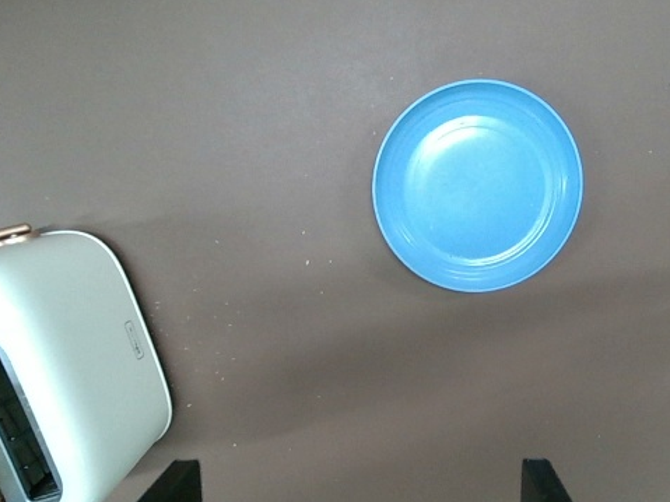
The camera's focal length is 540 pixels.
From the camera's view, if a tape measure were pulled out from the toaster to reach the gripper, which way would it extend, right or left? right
Gust hitting the toaster on its outward-facing side: would it move left or right in the photo? right
